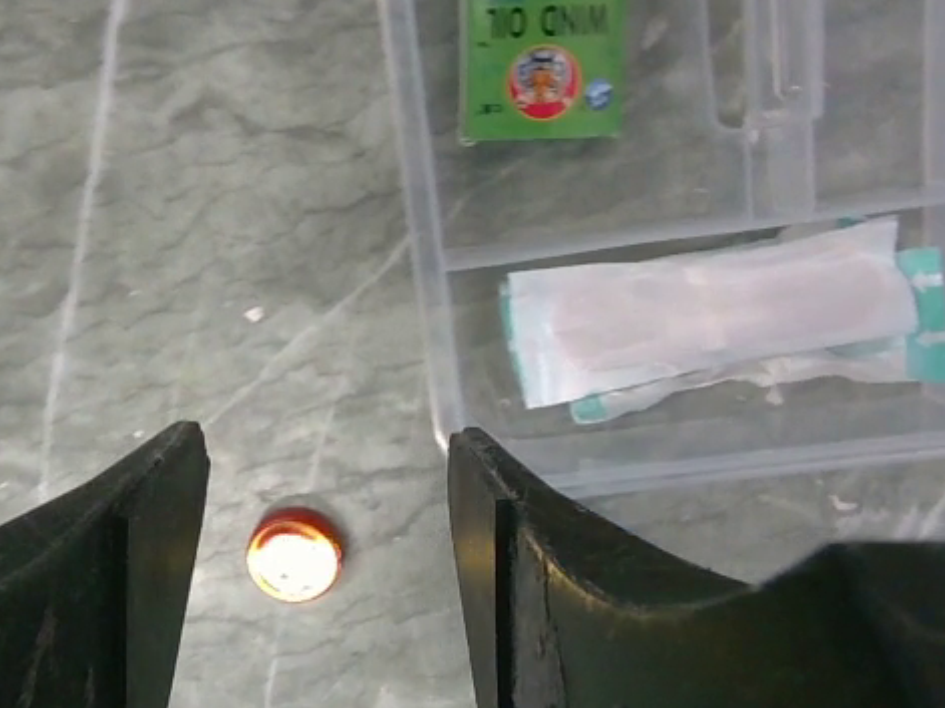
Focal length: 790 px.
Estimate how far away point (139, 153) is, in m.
0.199
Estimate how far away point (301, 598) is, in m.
0.219
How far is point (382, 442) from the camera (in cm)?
21.1
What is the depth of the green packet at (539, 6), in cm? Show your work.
True span ≈ 3.3 cm
Edge pixels: (462, 6), (624, 6)
Apparent span = 624 - 462 = 162 px
Distance from the camera = focal length × true span / apparent span = 790 × 3.3 / 162 = 16.1 cm
